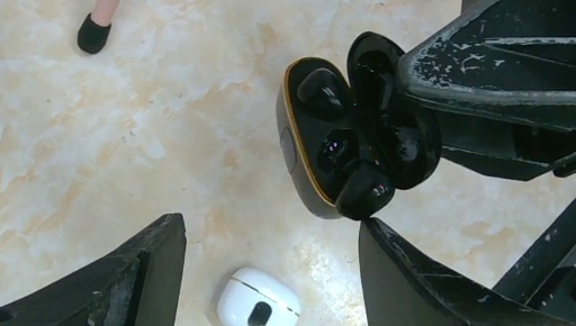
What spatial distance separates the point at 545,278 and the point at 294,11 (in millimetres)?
314

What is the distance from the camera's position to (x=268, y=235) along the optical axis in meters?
0.356

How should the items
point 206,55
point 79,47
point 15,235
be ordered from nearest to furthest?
point 15,235
point 79,47
point 206,55

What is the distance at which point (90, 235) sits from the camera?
0.319 m

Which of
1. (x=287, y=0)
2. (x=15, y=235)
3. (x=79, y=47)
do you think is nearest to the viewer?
(x=15, y=235)

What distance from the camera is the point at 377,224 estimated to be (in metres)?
0.138

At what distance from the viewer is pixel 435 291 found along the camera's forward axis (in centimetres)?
9.0

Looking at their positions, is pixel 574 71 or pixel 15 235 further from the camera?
pixel 15 235

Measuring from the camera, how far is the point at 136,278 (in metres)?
0.097

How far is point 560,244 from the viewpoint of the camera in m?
0.438

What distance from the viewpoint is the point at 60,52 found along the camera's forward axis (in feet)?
1.129

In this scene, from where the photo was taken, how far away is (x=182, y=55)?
0.373m

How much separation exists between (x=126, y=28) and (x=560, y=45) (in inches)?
11.87

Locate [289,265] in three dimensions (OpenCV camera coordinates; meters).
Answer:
(0.001, 0.075, 0.355)

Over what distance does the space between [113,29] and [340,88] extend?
26.2cm

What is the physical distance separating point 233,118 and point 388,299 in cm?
27.6

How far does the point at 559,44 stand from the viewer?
0.518 ft

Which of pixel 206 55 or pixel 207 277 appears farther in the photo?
pixel 206 55

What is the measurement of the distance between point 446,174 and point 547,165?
22.9cm

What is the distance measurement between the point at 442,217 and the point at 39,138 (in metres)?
0.314

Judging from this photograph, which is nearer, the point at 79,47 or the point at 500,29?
the point at 500,29

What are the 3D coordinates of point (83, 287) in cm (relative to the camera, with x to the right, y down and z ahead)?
(-3.8, 2.3, 8.8)

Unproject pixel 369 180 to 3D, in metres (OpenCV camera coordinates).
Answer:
(0.024, 0.005, 0.147)
